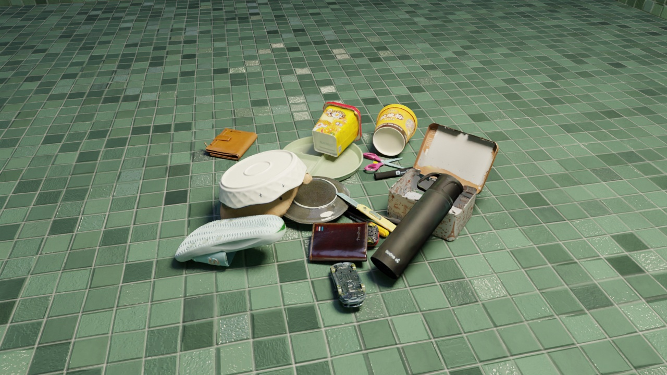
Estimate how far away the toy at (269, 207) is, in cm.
107.9
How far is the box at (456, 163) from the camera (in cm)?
113.4
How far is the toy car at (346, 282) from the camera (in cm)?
94.0
